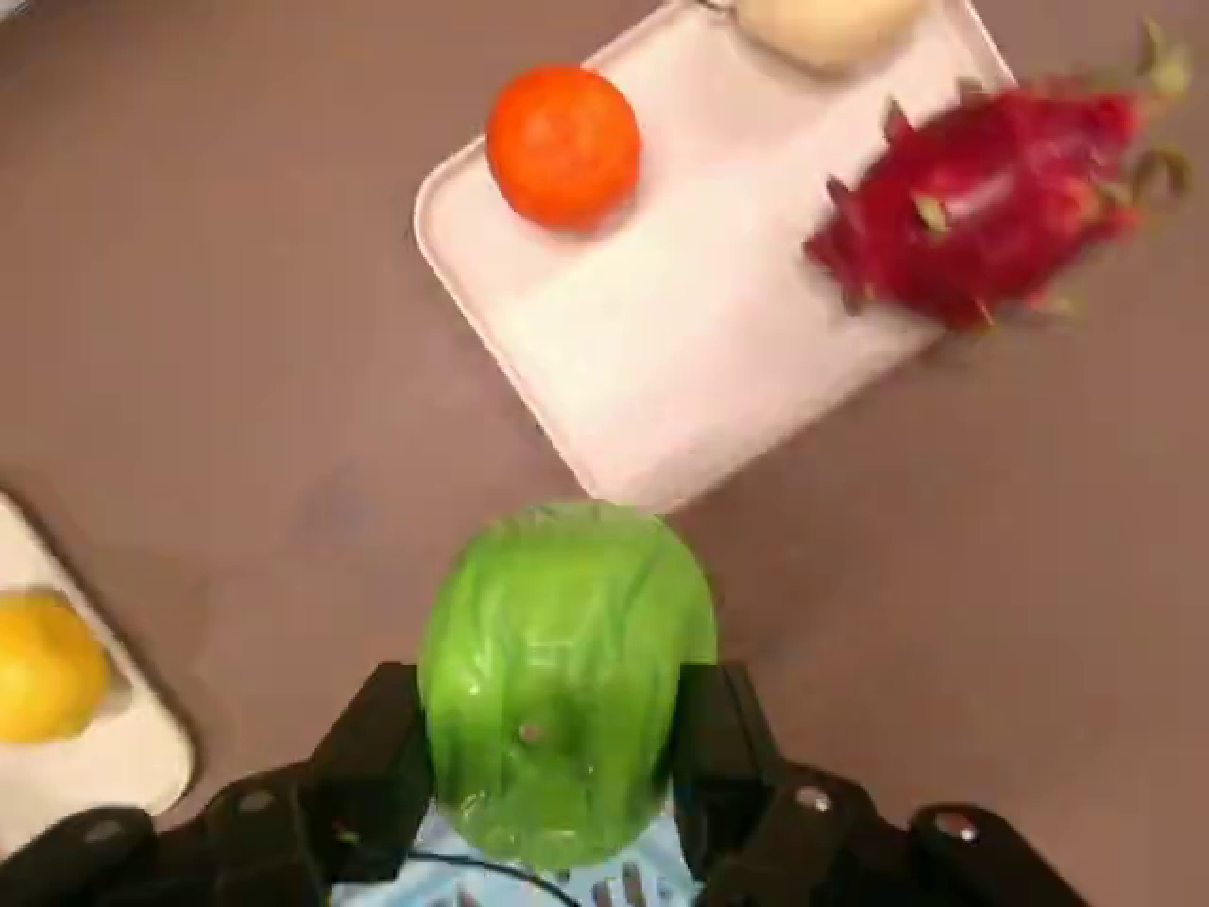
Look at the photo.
**Using depth, how far is the orange at (563,142) from the dragon fruit at (985,174), in millimeters? Digits only.**
180

**Tell me if the orange would slide into a 100 millimeters opening without touching the sides. Return a boolean.**
True

**What's nearer the camera in this picture, the green apple or the orange?**
green apple

